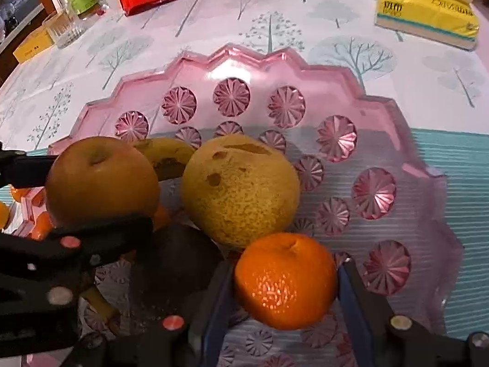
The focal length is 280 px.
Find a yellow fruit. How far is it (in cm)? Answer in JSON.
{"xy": [239, 193], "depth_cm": 12.8}
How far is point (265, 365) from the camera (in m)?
0.135
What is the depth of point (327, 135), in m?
0.174
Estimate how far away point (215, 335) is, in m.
0.078
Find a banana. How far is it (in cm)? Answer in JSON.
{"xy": [168, 155], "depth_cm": 17.8}
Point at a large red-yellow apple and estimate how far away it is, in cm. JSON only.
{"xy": [99, 178], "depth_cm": 10.7}
